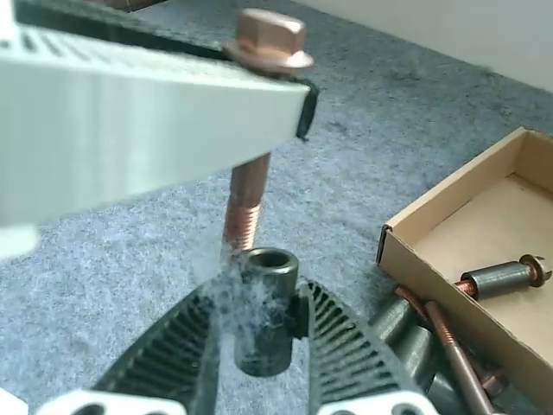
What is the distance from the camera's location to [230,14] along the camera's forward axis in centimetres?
57.7

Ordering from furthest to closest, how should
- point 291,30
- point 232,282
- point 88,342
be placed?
point 88,342 → point 232,282 → point 291,30

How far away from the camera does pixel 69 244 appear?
0.913ft

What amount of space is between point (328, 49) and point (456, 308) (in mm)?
374

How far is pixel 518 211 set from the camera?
0.288m

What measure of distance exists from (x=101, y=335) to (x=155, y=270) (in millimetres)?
50

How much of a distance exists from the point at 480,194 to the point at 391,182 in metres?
0.066

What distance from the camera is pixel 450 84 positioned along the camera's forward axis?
0.420 meters

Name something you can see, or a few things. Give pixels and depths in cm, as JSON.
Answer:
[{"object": "upright sleeve", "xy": [266, 298], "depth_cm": 10.6}, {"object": "spare bolts", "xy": [451, 345], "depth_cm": 20.2}]

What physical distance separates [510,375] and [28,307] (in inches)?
11.05

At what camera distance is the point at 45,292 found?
25.0cm

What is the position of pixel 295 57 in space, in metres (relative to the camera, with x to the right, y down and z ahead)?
(0.002, -0.034, 0.088)

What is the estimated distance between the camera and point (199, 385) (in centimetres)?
8.3

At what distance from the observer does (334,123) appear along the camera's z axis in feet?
1.224

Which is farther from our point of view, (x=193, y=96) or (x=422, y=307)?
(x=422, y=307)

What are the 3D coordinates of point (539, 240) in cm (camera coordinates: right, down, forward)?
(17.4, 2.3, 26.9)

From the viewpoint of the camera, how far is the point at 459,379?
19.2 cm
